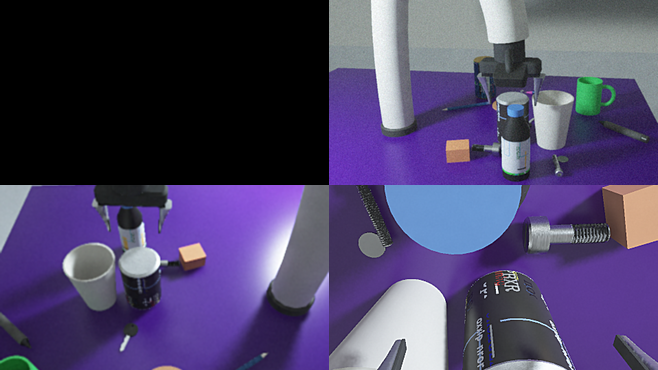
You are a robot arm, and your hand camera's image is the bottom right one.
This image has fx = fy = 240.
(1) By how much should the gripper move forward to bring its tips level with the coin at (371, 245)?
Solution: Around 121 millimetres.
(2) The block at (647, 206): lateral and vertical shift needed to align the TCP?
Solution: Right 106 millimetres, then up 42 millimetres.
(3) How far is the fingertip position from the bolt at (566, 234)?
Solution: Around 112 millimetres.
